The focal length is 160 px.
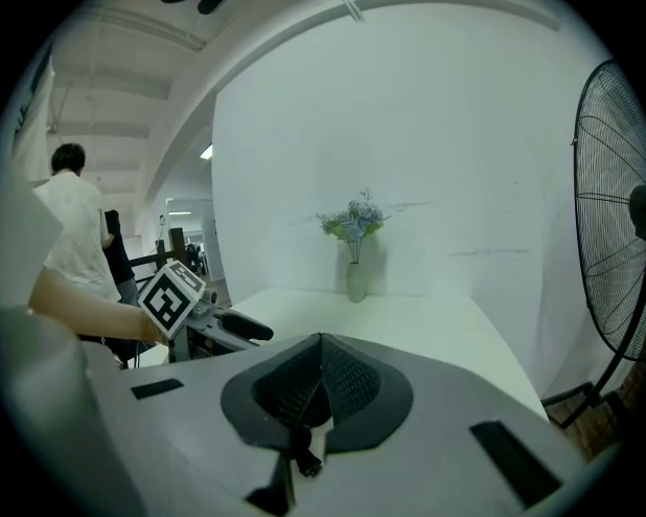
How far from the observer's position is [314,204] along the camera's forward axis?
21.77 inches

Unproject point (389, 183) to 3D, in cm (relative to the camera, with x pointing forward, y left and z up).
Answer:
(43.1, -20.1, 22.7)

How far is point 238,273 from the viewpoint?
0.829 m

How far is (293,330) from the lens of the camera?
1.241 feet

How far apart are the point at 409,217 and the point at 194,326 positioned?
0.533m

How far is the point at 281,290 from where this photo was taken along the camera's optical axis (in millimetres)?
671

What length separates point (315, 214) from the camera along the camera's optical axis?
558 mm

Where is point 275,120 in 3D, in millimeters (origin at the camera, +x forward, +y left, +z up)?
(553, 212, 611)

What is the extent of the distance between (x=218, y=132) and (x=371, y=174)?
1.023 meters

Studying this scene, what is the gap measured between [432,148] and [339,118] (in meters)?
0.327

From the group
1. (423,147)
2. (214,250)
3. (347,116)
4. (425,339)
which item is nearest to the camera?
(425,339)

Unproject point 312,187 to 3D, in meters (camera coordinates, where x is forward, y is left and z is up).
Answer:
(0.544, 0.040, 0.257)

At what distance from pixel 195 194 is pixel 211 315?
4.981 m

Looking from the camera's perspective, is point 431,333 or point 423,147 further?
point 423,147

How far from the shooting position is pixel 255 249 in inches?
28.70

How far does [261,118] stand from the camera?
58.1 cm

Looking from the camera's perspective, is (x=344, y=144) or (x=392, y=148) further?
(x=344, y=144)

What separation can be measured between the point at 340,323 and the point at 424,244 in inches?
13.14

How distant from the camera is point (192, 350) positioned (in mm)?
156

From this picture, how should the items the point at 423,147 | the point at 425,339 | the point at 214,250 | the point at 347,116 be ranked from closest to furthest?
the point at 425,339, the point at 423,147, the point at 347,116, the point at 214,250

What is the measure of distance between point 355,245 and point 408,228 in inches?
6.59

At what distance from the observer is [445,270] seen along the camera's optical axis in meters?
0.402

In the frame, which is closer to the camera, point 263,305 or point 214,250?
point 263,305
